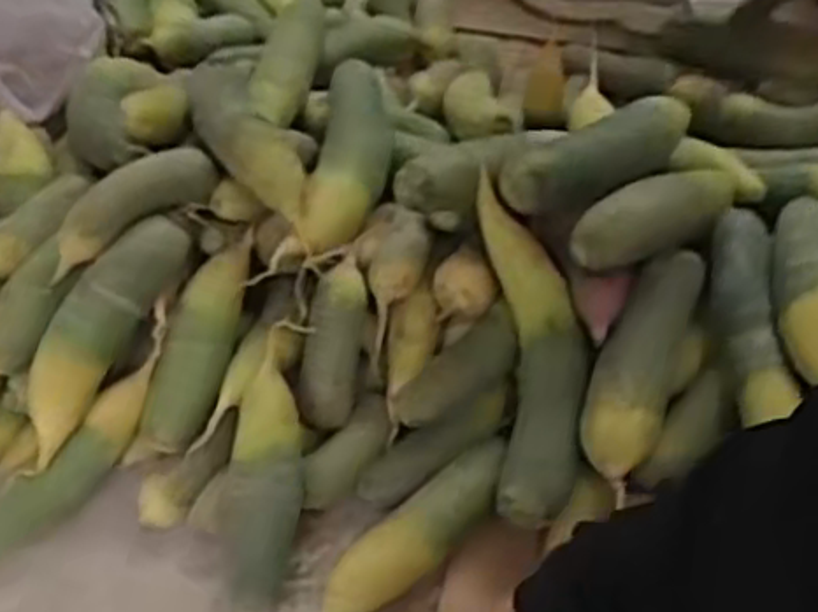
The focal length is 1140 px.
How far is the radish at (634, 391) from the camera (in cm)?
95.3
